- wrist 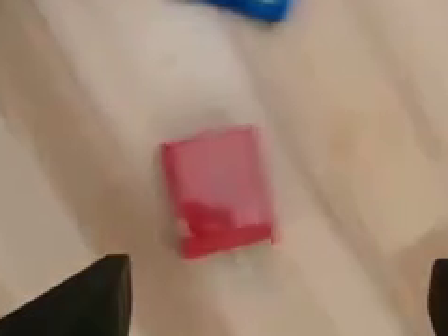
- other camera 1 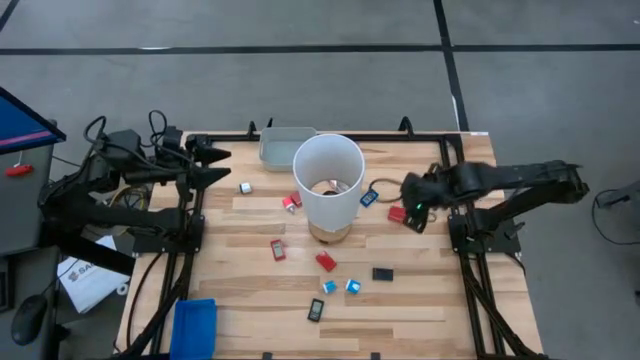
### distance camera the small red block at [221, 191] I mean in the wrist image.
11in

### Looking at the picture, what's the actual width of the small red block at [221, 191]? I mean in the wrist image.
2in

